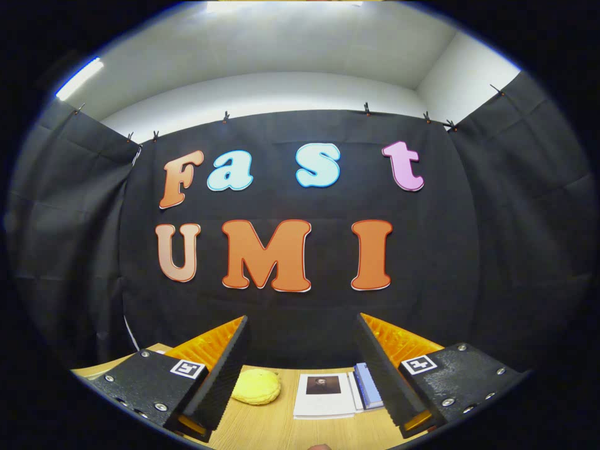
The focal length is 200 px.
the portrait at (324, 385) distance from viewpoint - 45 cm.
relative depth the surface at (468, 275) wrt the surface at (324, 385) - 27 cm.
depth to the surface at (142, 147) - 119 cm.
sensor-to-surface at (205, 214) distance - 93 cm.
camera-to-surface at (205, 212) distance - 94 cm.
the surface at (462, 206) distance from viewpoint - 82 cm.
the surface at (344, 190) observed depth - 88 cm.
